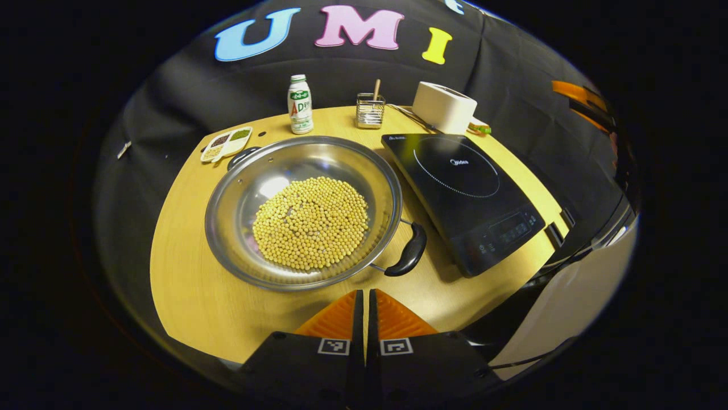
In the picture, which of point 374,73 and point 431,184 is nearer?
point 431,184

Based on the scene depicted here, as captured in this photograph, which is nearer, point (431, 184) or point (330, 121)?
point (431, 184)

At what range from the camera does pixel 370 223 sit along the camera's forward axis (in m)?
0.26

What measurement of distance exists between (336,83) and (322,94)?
7.8 cm

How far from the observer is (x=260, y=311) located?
0.578 ft

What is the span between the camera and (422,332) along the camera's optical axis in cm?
7.4

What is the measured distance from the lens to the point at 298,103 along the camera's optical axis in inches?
14.40

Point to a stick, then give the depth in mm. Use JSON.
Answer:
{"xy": [377, 88], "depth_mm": 443}

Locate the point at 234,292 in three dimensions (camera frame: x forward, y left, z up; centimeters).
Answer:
(18.4, 18.6, -13.8)

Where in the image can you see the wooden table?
(187, 285)

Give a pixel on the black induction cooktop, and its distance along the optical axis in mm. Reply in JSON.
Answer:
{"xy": [463, 196], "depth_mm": 269}

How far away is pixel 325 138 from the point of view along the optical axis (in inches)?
11.59

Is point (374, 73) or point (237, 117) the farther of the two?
point (374, 73)

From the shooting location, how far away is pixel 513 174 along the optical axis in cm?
41.3

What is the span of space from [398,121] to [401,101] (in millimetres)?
290

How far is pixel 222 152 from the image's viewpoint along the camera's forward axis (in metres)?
0.36

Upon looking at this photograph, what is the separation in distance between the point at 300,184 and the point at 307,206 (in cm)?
5.5

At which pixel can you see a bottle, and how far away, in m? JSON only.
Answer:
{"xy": [300, 105], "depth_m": 0.373}

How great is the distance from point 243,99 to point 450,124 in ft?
2.45

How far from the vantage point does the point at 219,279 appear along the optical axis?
19.1cm

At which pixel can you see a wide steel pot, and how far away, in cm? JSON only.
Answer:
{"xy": [239, 193], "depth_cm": 24.3}

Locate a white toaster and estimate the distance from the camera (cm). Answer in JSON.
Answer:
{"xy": [443, 107], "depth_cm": 42.9}

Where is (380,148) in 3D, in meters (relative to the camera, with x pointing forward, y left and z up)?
(0.420, -0.040, 0.164)
